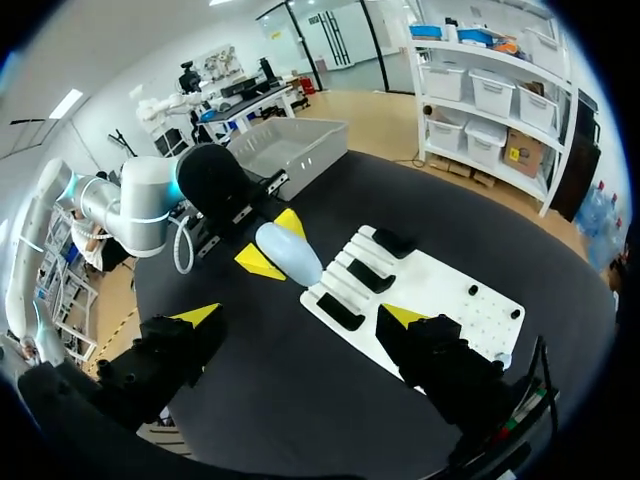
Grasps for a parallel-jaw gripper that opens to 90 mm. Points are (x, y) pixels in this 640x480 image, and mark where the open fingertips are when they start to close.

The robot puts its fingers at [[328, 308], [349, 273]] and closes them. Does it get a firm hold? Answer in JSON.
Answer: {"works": false, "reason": "finger_hits_object"}

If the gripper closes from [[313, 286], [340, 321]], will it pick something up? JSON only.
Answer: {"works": false, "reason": "finger_hits_object"}

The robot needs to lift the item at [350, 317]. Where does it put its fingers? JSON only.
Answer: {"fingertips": [[331, 329], [353, 303]]}

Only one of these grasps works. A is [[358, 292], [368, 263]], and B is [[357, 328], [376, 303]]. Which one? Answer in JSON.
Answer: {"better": "A", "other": "misses"}

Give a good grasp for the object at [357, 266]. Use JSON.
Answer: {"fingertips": [[361, 293], [380, 269]]}

